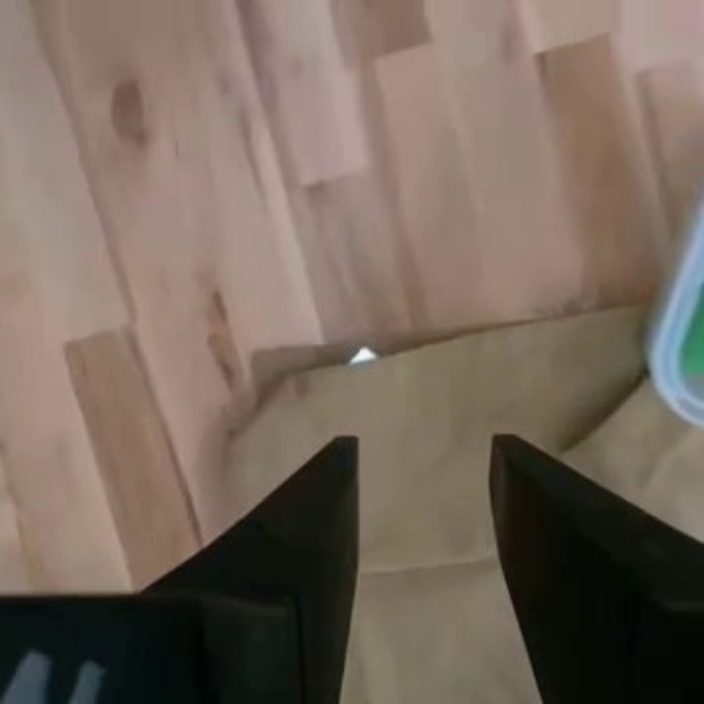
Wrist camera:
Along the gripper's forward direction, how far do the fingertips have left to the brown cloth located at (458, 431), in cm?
About 18 cm.
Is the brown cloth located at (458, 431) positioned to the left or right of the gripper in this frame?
Confirmed: right.
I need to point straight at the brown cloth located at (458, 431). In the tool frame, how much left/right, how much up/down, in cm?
Move the gripper 3 cm right and 9 cm down.
